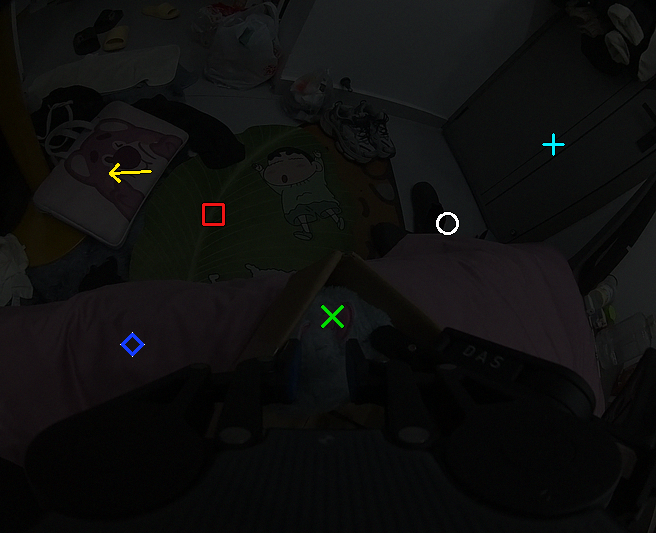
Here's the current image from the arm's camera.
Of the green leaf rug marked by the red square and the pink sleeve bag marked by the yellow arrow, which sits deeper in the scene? My answer is the green leaf rug.
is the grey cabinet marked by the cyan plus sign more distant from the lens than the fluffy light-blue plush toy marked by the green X Yep
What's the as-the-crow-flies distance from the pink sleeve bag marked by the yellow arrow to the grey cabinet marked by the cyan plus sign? I get 1.452 m.
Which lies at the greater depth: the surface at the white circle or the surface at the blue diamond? Looks like the surface at the white circle.
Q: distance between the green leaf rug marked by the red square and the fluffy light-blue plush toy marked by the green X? approx 0.631 m
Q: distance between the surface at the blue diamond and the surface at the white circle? My estimate is 1.136 m.
